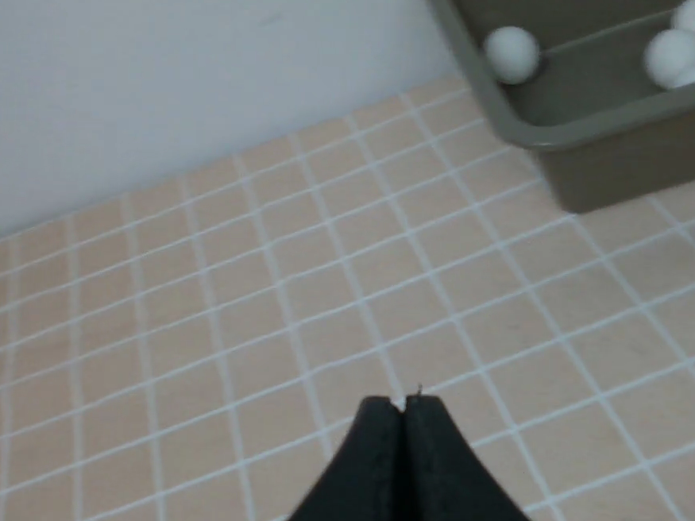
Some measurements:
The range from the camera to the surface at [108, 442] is 41.9 centimeters.
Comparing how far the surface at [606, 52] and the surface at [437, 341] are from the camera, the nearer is the surface at [437, 341].
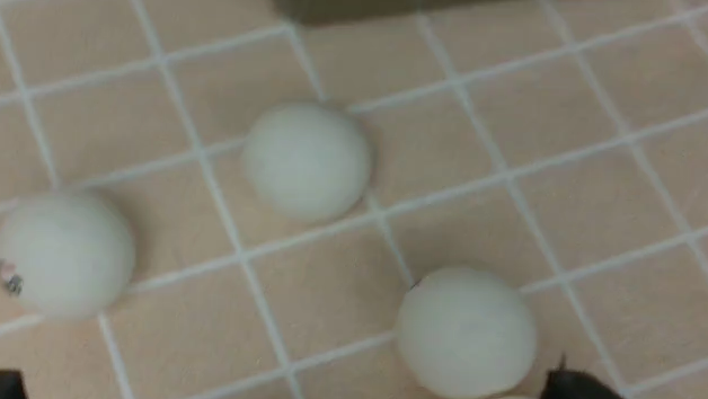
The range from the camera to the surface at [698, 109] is 37.0 centimeters.
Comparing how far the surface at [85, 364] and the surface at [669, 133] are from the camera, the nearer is the surface at [85, 364].
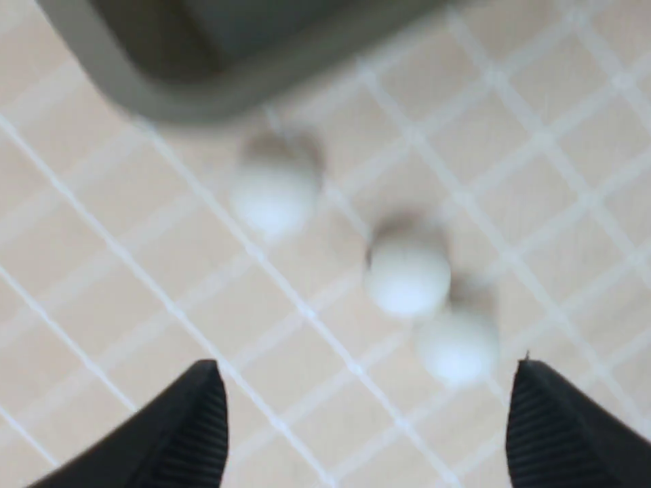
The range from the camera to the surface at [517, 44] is 29.0 centimeters.
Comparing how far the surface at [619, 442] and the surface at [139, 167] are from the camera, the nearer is the surface at [619, 442].
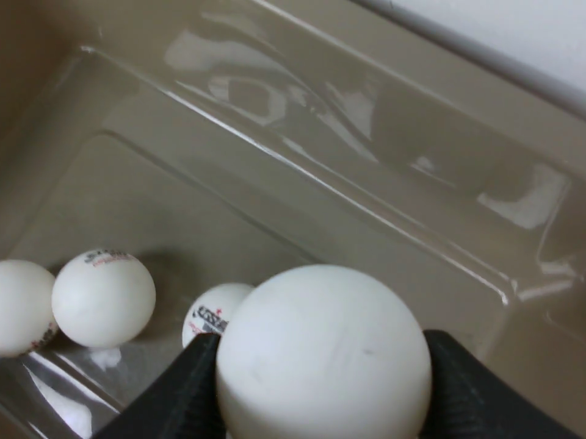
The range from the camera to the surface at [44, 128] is 26.7 centimeters.
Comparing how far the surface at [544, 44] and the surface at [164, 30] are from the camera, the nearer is the surface at [544, 44].
